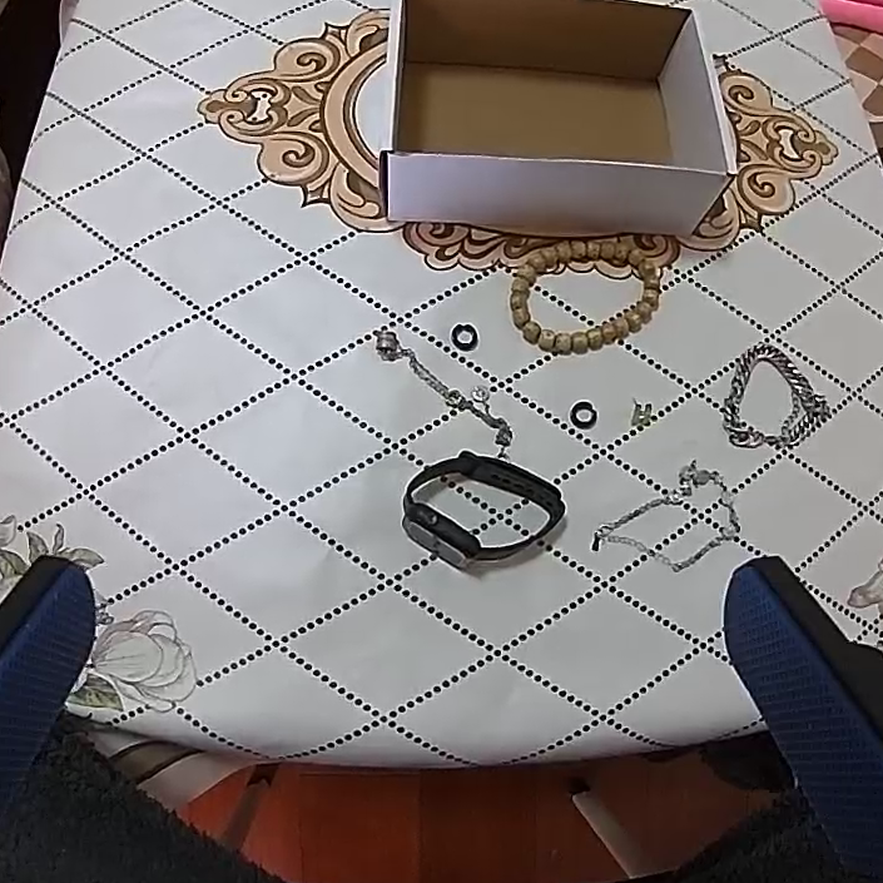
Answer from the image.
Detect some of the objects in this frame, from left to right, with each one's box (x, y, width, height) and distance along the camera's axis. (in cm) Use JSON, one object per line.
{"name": "black fitness tracker", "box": [403, 452, 162, 117], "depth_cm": 34.0}
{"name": "wooden bead bracelet", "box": [510, 239, 153, 115], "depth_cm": 41.4}

